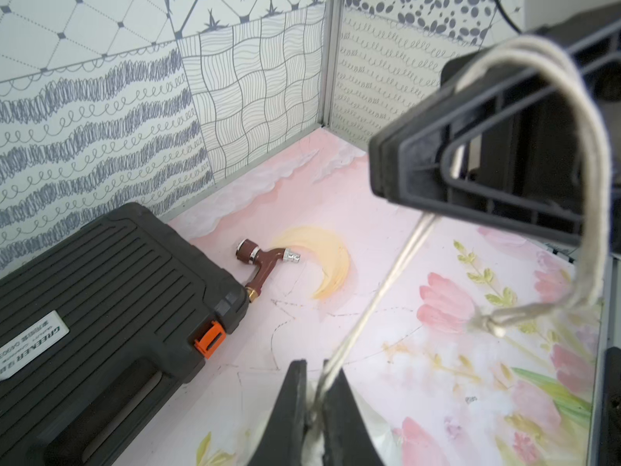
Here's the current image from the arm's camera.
Compute the depth of the point at <465, 359> in camera coordinates. Roughly is fine.

Around 396 millimeters.

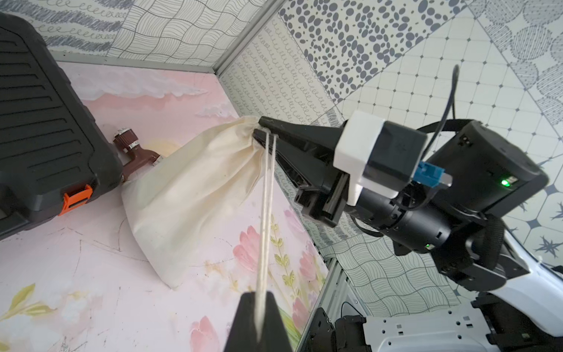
Compute the depth of the point at <94, 349> in camera coordinates. Roughly is fine.

Around 307 millimeters.

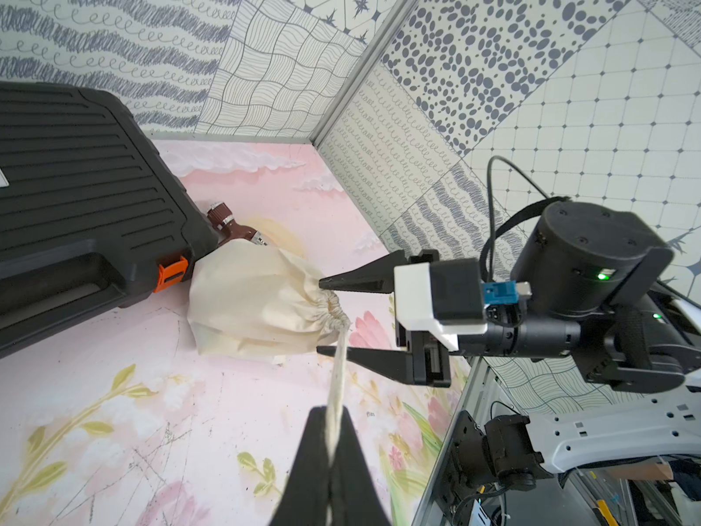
Compute the depth of the point at <68, 195> in camera coordinates. Roughly is fine.

Around 285 millimeters.

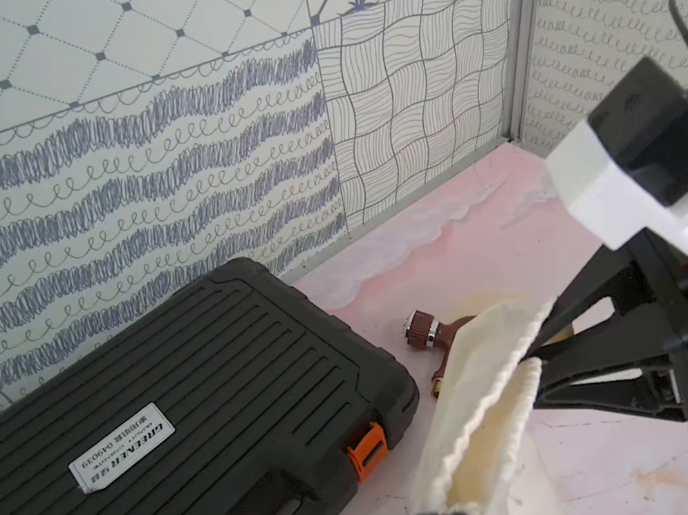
Compute the depth of the point at <390, 324> in camera coordinates. Roughly is fine.

Around 564 millimeters.

